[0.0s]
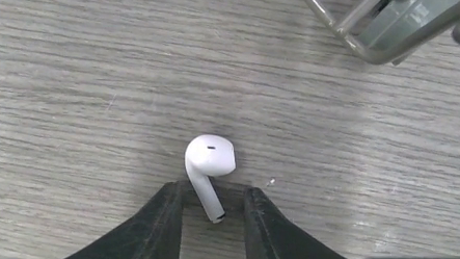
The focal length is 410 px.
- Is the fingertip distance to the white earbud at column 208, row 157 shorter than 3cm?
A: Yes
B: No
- A
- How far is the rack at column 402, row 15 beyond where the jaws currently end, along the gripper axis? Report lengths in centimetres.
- 1.9cm.
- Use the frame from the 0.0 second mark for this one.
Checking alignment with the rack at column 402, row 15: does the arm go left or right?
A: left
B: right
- B
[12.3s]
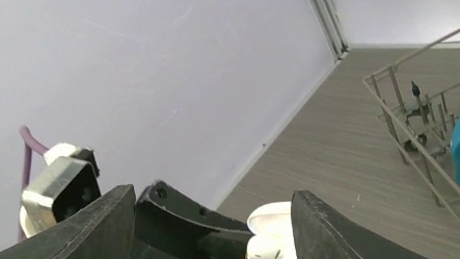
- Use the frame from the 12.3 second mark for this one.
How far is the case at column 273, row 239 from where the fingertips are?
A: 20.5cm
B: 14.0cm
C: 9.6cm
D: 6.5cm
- C
